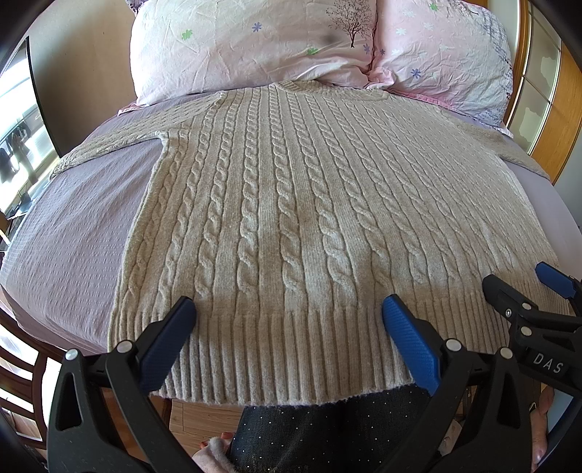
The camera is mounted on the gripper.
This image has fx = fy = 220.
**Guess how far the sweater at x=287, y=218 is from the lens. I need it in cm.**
That's 14.6 cm.

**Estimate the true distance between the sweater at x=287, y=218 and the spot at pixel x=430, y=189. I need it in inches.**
Estimated: 5.3 in.

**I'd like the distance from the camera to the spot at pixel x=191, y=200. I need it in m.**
Roughly 0.159 m from the viewpoint.

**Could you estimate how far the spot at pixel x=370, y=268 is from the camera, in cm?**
Somewhere near 12.3 cm.

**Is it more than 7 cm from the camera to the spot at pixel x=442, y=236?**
Yes.

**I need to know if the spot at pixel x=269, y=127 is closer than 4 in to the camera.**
No.

